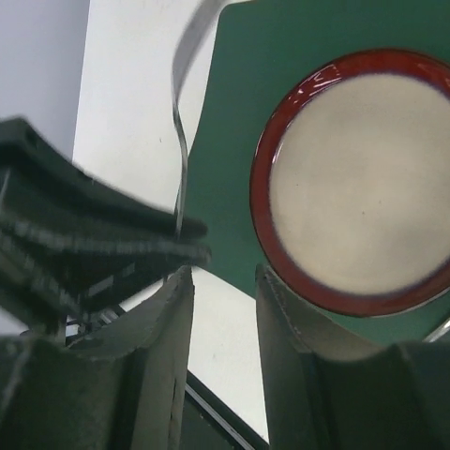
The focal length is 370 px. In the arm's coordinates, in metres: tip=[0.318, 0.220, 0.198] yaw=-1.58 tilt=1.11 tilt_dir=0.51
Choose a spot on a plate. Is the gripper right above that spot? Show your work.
Plate: pixel (378, 173)
Where the gripper would land: (391, 255)
Offset right in the picture ≈ -0.009 m
Offset up in the picture ≈ 0.061 m
Picture right, in the arm's axes = (cos(yaw), sin(yaw)) = (cos(-1.58), sin(-1.58)) = (-0.009, -1.000)
Picture up, in the arm's axes = (-sin(yaw), cos(yaw)) = (1.000, -0.009)
Move = offset right × picture right + offset up × picture up = -0.009 × (-0.009, -1.000) + 0.061 × (1.000, -0.009) = (0.061, 0.008) m
Target = tip + move = (0.318, 0.220) + (0.061, 0.008) = (0.379, 0.228) m
Length of the move = √(0.061² + 0.008²) = 0.062 m
Lined up (within 0.02 m)? 0.062 ≥ 0.02, so no
